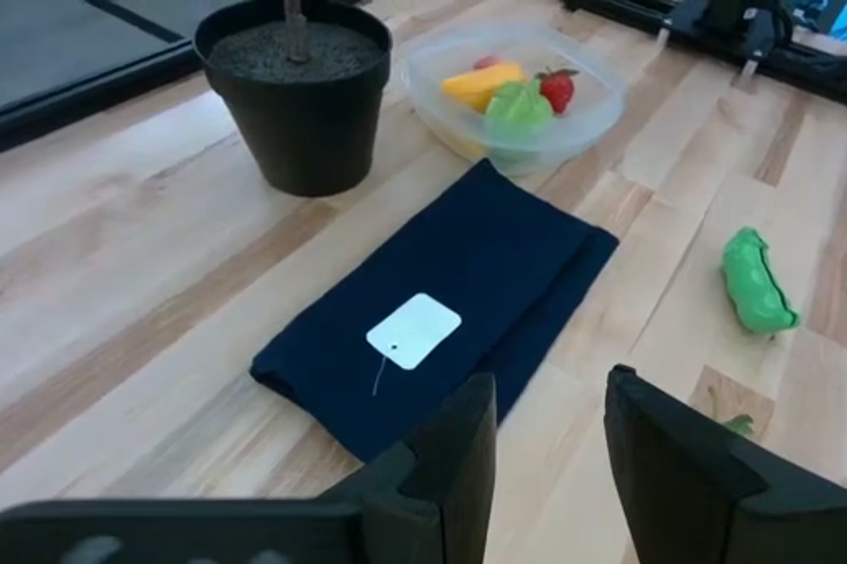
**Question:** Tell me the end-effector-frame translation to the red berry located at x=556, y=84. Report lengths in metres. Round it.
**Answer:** right by 0.04 meters, up by 0.08 meters and forward by 0.42 meters

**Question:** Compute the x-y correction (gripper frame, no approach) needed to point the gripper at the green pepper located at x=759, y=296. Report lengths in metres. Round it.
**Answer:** right by 0.16 meters and down by 0.06 meters

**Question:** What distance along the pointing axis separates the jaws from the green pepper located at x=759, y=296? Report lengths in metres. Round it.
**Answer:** 0.22 meters

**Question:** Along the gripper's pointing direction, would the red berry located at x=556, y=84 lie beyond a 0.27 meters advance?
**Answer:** yes

